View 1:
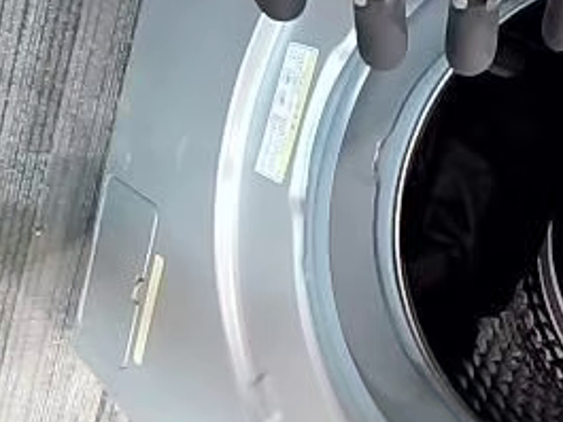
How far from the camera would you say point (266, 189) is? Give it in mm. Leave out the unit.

417

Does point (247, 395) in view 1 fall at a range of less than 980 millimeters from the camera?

Yes

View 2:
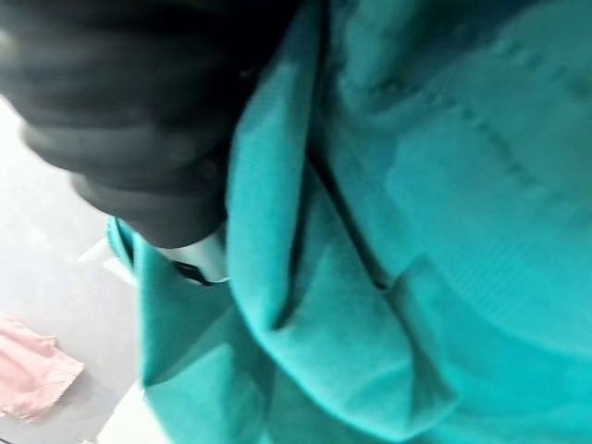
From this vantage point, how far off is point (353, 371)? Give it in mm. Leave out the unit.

78

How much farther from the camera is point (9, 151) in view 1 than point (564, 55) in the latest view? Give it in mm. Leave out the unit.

485

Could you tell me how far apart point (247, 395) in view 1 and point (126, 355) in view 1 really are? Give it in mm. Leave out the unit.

133

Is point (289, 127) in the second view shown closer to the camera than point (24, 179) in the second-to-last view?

Yes

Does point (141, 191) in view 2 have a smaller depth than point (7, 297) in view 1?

Yes

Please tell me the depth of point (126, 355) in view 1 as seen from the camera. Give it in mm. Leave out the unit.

522

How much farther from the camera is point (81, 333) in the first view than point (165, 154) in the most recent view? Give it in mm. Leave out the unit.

511

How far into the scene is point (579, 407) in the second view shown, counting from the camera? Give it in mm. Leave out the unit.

74

